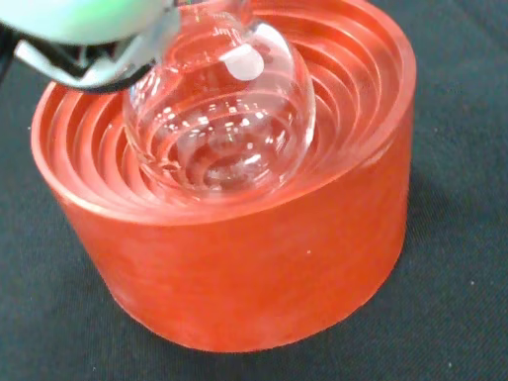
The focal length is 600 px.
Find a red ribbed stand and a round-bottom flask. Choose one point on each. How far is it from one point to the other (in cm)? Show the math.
Red ribbed stand: at (247, 276), depth ≈ 13.3 cm
Round-bottom flask: at (219, 119), depth ≈ 14.5 cm
Gap across the image ≈ 3.8 cm
Depth gap = 14.5 - 13.3 = 1.2 cm
Distance = √(gap across the image² + depth gap²) = √(3.8² + 1.2²) = 4.0 cm
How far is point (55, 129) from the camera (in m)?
0.157
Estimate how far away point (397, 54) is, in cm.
14.3
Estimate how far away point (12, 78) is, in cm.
27.0
